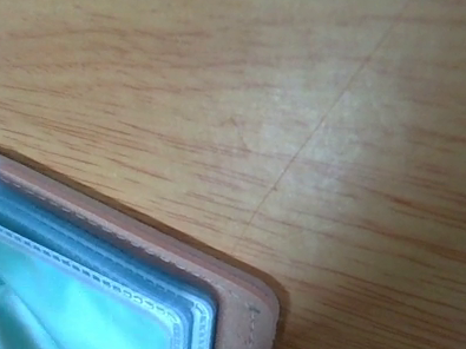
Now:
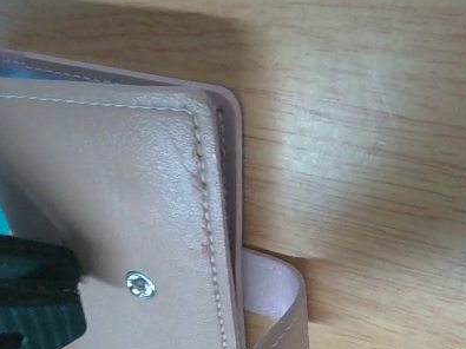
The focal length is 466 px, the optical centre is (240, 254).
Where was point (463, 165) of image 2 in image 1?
out of view
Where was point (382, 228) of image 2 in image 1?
out of view
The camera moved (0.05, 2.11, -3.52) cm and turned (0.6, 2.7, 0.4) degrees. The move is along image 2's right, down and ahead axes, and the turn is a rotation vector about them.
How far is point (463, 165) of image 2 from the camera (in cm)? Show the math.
In image 1: out of view, so can't triangulate
Depth by eye: about 8.1 cm
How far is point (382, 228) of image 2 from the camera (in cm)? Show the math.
In image 1: out of view, so can't triangulate
Depth by eye: about 9.6 cm
